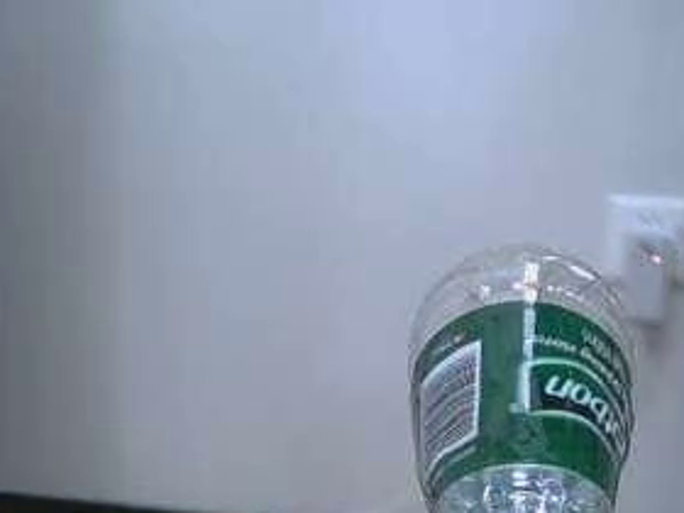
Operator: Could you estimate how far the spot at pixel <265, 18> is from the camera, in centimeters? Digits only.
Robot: 100.0
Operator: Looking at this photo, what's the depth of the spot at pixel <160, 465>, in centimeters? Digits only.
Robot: 107.5
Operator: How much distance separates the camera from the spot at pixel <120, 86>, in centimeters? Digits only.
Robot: 105.9
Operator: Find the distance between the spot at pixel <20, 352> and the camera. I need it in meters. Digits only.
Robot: 1.121
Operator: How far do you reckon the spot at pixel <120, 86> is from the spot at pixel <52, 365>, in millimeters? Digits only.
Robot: 318
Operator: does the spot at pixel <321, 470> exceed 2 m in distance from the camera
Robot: no
